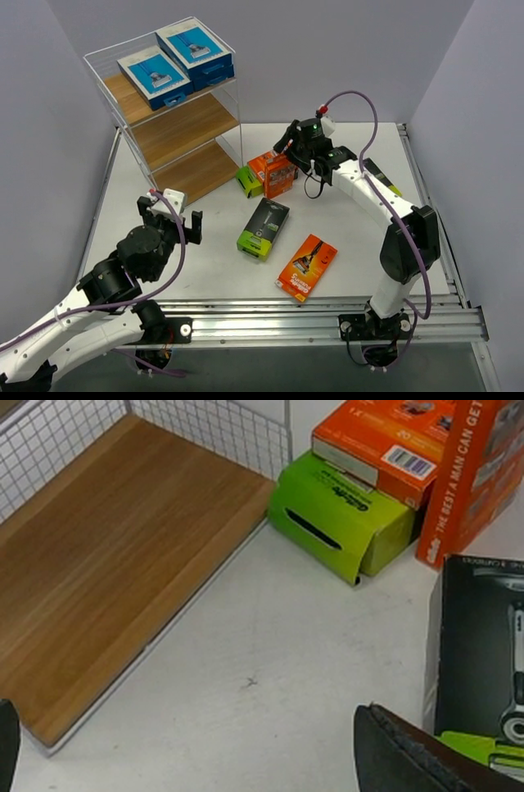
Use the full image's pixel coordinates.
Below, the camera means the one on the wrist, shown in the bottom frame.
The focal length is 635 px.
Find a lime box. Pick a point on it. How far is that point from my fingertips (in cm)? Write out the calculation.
Where the fingertips would meet: at (187, 714), depth ≈ 14.9 cm
Lime box: at (341, 522), depth ≈ 46.5 cm
Forward = object depth − fingertip depth = 46.5 − 14.9 = 31.6 cm
Right of the fingertips ≈ 10.3 cm
Down from the fingertips ≈ -10.5 cm
Distance = √(forward² + right² + down²) = √(31.6² + 10.3² + (-10.5)²) = 34.9 cm
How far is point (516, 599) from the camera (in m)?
0.407
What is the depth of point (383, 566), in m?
0.495
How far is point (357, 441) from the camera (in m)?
0.463
